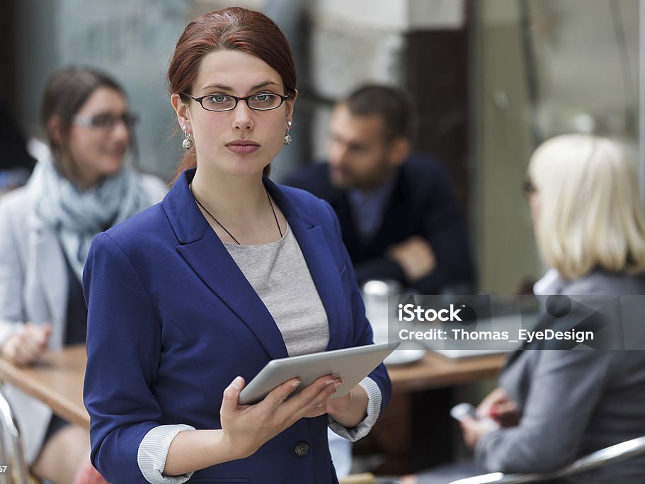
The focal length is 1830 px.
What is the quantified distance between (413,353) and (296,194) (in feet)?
7.87

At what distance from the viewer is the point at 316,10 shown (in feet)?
33.9

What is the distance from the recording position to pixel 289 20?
410 inches

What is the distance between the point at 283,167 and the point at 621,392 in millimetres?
6132

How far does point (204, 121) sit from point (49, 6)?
13375 mm

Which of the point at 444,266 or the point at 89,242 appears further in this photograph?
the point at 444,266

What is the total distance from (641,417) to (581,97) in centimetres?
372

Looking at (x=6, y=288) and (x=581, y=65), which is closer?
(x=6, y=288)

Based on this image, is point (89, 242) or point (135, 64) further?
point (135, 64)

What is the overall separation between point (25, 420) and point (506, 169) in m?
4.21

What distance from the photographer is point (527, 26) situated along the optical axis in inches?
363

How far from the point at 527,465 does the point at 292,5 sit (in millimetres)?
5843

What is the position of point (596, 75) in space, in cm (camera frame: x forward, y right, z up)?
(821, 123, 75)

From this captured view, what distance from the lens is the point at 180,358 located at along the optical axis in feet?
10.1

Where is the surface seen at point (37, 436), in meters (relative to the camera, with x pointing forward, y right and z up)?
(5.96, -0.93, -0.64)

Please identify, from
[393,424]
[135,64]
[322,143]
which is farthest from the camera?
[135,64]

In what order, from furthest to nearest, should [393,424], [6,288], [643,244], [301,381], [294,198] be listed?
1. [393,424]
2. [6,288]
3. [643,244]
4. [294,198]
5. [301,381]

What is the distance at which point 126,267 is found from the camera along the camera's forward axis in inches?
119

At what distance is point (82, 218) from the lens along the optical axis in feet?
21.6

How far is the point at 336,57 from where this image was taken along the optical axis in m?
10.3

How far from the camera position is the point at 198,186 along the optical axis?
11.0ft

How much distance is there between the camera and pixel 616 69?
7.84 m

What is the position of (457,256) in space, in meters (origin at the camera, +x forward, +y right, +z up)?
(8.13, 0.60, -0.07)
